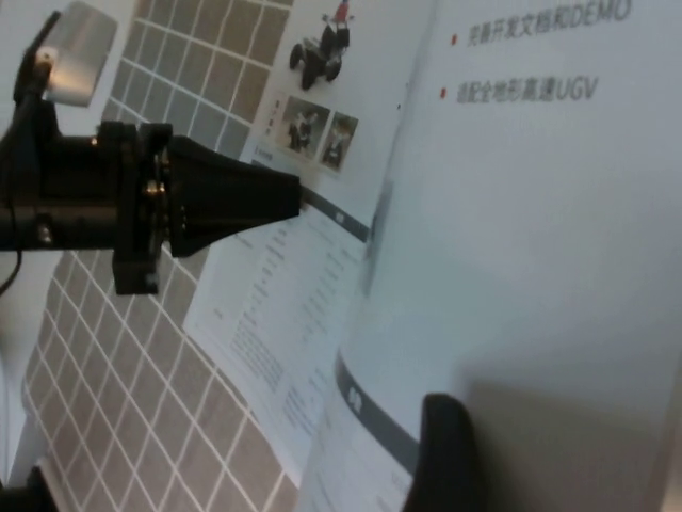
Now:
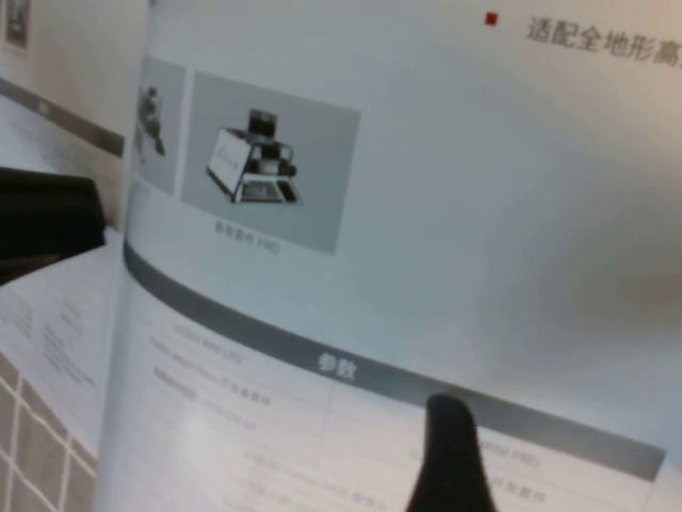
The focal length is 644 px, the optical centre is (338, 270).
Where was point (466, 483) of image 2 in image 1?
on the gripper
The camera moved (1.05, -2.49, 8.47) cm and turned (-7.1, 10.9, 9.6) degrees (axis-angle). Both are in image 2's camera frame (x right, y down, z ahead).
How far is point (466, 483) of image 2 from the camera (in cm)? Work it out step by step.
Match in image 1: it moves with the camera, so can't triangulate
Depth by eye ≈ 8.7 cm
